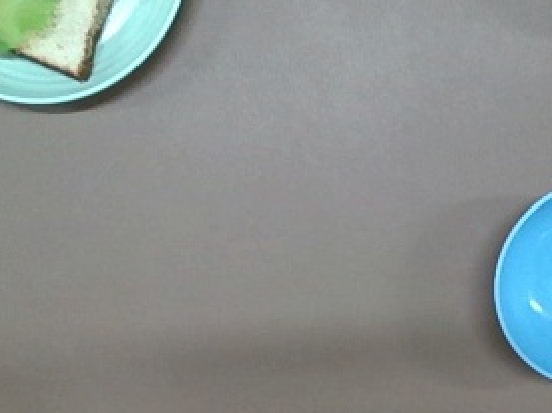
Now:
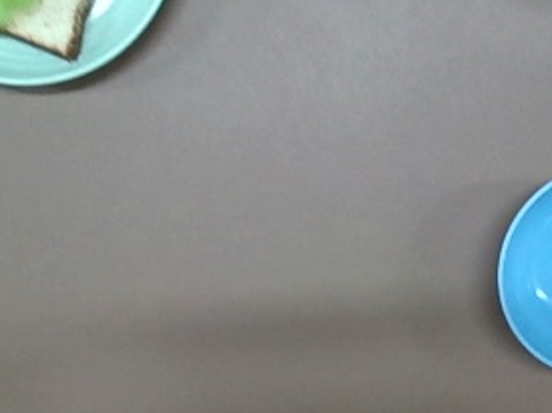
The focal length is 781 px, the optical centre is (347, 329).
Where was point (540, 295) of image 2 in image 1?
[536, 308]
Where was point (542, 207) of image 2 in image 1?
[537, 222]
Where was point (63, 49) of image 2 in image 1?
[75, 70]
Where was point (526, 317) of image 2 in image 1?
[523, 329]
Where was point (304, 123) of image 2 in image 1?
[306, 141]
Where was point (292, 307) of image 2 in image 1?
[294, 320]
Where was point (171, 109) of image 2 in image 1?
[178, 127]
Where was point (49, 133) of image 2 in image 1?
[60, 150]
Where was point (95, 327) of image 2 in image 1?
[102, 339]
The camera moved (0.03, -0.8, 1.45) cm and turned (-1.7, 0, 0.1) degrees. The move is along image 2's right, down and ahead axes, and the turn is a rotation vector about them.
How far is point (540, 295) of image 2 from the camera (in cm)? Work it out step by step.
In image 1: (536, 308)
Lens distortion: small
With the camera's turn undone = (536, 308) rotated by (1.7, 0, -0.1) degrees = (536, 284)
Shift in y = 284 − 295 = -11 px
Pixels from centre = 284 − 329 = -45 px
Depth = (focal length × move down − pixels from centre × move ahead) / shift = (781 × (-0.8) − (-45) × 1.45) / (-11) = (-624.8 − (-65.25)) / (-11) = -559.55 / (-11) = 50.9 cm
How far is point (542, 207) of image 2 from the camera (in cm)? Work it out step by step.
In image 1: (537, 222)
Lens distortion: small
With the camera's turn undone = (537, 222) rotated by (1.7, 0, -0.1) degrees = (538, 198)
Shift in y = 198 − 207 = -9 px, too small to triangulate
Estimated depth ≈ 49.1 cm
